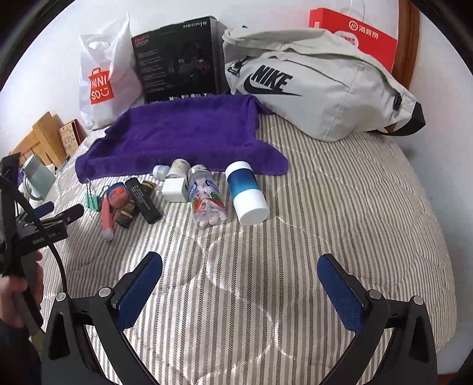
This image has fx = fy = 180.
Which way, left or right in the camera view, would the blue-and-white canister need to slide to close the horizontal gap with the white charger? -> Left
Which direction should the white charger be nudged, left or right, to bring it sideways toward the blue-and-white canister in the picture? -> Right
